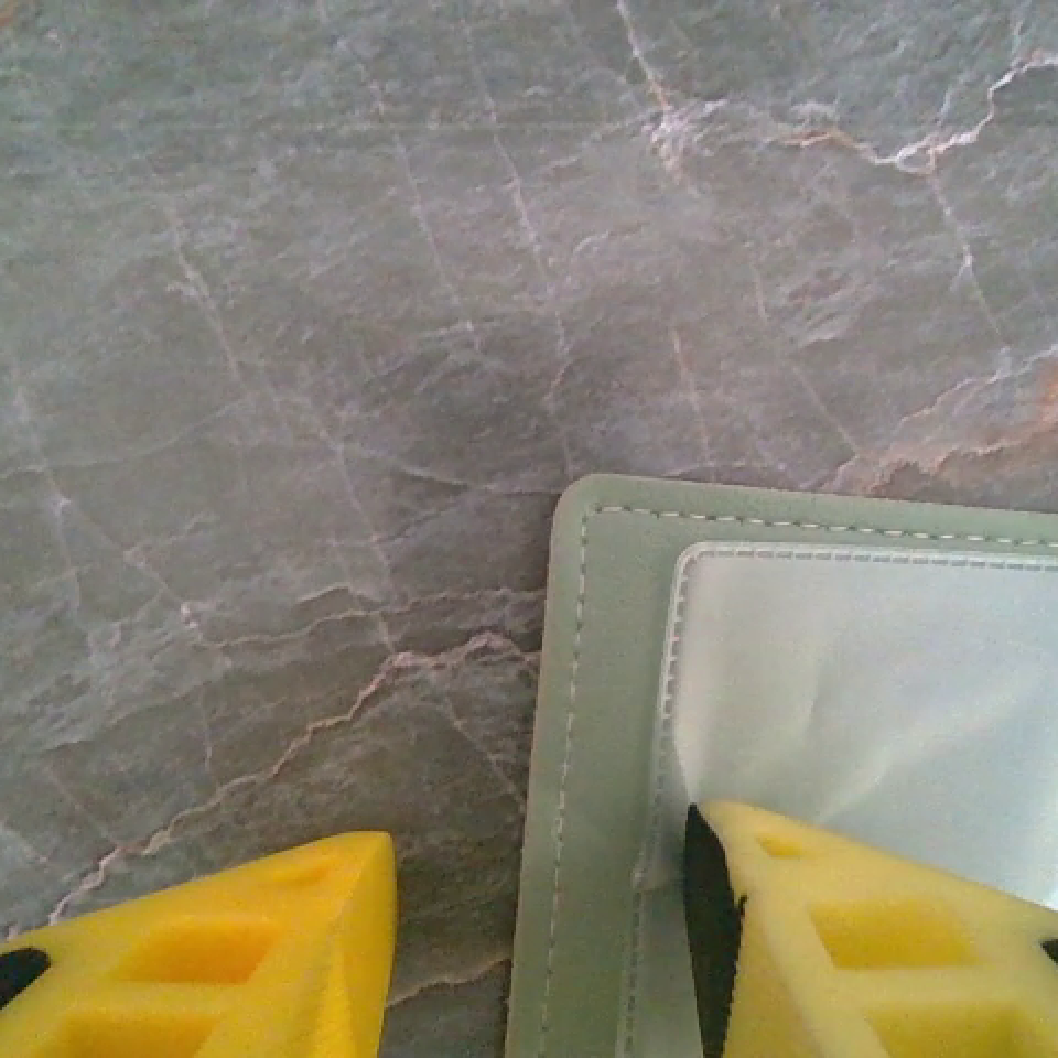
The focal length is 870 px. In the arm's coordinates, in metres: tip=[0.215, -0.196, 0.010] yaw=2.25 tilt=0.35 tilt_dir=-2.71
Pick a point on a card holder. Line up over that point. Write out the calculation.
Card holder: pixel (869, 662)
Going straight down, the gripper lands at: (536, 841)
Gap right in the picture ≈ 0.036 m
Gap up in the picture ≈ 0.020 m
Picture right, in the arm's axes = (cos(yaw), sin(yaw)) = (cos(2.25), sin(2.25)) = (-0.628, 0.778)
Picture up, in the arm's axes = (-sin(yaw), cos(yaw)) = (-0.778, -0.628)
Move = gap right * picture right + gap up * picture up = 0.036 * (-0.628, 0.778) + 0.020 * (-0.778, -0.628) = (-0.038, 0.015) m
Target = tip + move = (0.215, -0.196) + (-0.038, 0.015) = (0.177, -0.181) m
Distance to move = sqrt((-0.038)^2 + 0.015^2) = 0.041 m
Lined up to begin with (within 0.02 m)? 0.041 >= 0.02, so no
